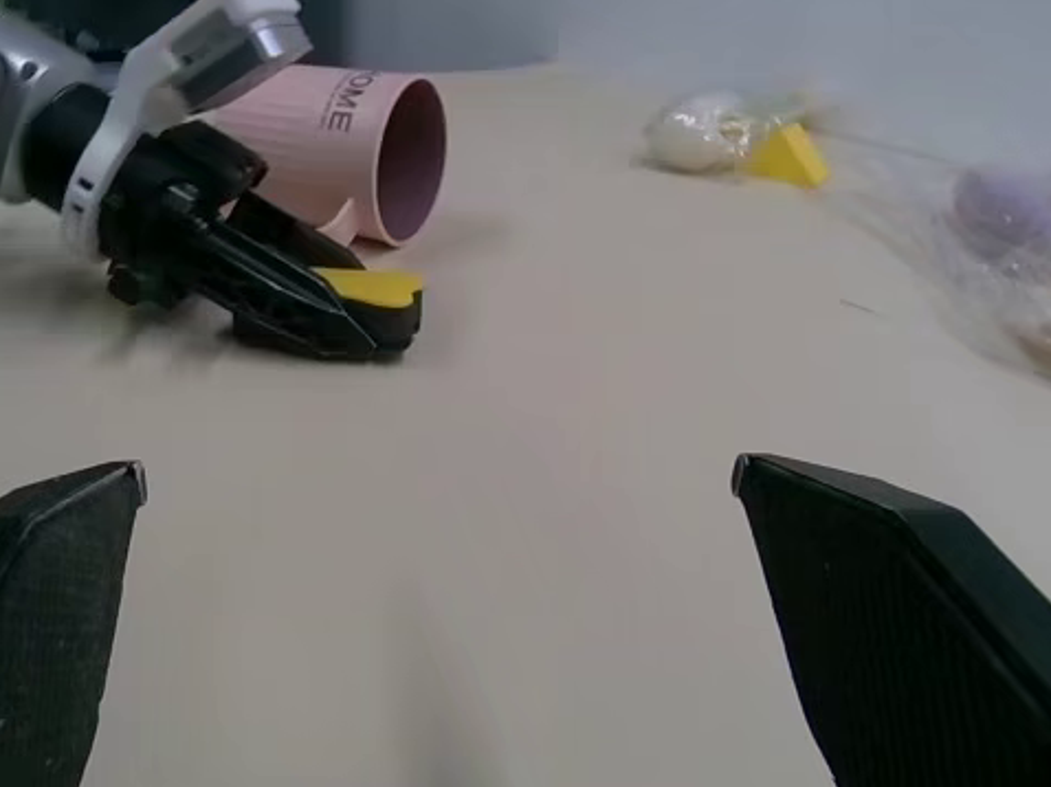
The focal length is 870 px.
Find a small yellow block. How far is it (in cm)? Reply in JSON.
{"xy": [786, 154], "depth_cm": 58.6}
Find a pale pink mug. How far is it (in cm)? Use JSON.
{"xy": [352, 141], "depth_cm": 36.0}
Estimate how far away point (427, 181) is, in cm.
43.4
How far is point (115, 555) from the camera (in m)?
0.09
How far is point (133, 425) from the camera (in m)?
0.29
